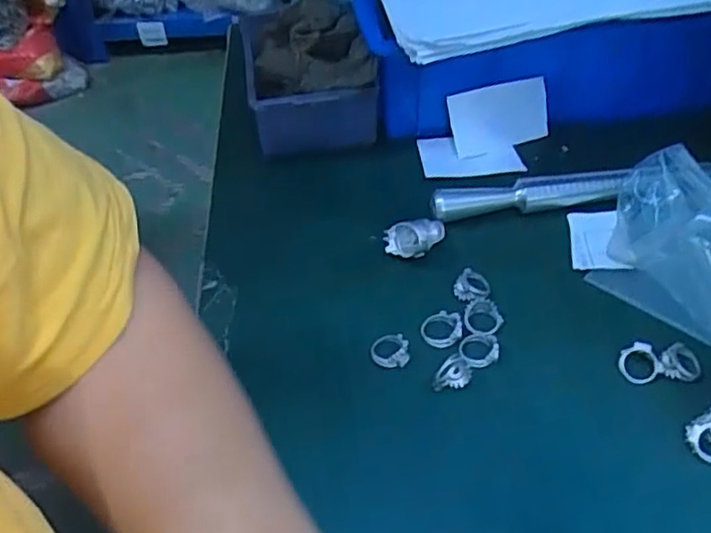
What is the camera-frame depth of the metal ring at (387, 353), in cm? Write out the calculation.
Opposite edges: (370, 353), (409, 354)
Physical size across the view ~ 2.3 cm
Size in pixels = sqrt((409 - 370)**2 + (354 - 353)**2) = 39 px
Focal length ~ 660 px
Depth = focal length * physical size / size in pixels = 660 * 2.3 / 39 = 38.9 cm
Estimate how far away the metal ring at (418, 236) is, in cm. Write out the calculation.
Opposite edges: (383, 241), (446, 232)
Physical size across the view ~ 4.1 cm
Size in pixels = sqrt((446 - 383)**2 + (241 - 232)**2) = 64 px
Depth = focal length * physical size / size in pixels = 660 * 4.1 / 64 = 42.3 cm
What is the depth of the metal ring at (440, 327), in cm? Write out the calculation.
Opposite edges: (420, 329), (463, 329)
Physical size across the view ~ 2.5 cm
Size in pixels = 463 - 420 = 43 px
Depth = focal length * physical size / size in pixels = 660 * 2.5 / 43 = 38.4 cm
